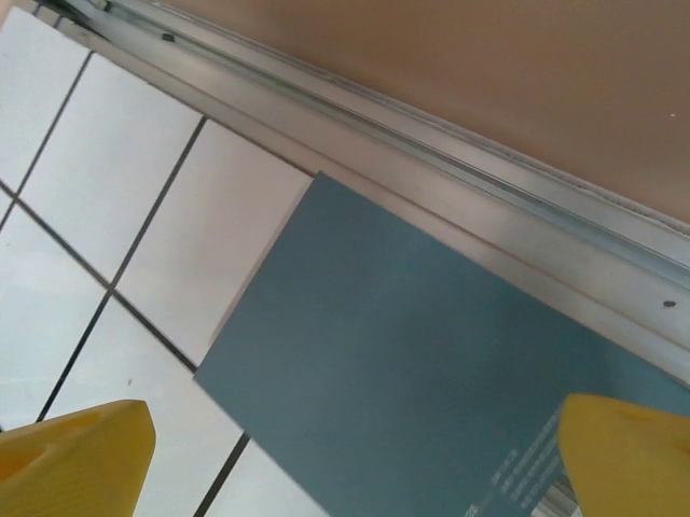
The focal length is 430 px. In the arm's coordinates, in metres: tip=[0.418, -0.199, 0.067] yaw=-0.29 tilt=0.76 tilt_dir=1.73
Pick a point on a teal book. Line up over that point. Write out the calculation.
Teal book: at (410, 366)
Spot straight below the gripper: (411, 397)
Error right in the picture ≈ -0.001 m
Error up in the picture ≈ 0.010 m
Picture right, in the arm's axes = (cos(yaw), sin(yaw)) = (cos(-0.29), sin(-0.29)) = (0.958, -0.286)
Picture up, in the arm's axes = (-sin(yaw), cos(yaw)) = (0.286, 0.958)
Move = error right · picture right + error up · picture up = -0.001 · (0.958, -0.286) + 0.010 · (0.286, 0.958) = (0.002, 0.010) m
Target = tip + move = (0.418, -0.199) + (0.002, 0.010) = (0.420, -0.189) m
Length of the move = √(0.002² + 0.010²) = 0.010 m
Lined up already (within 0.02 m)? 0.010 < 0.02, so yes
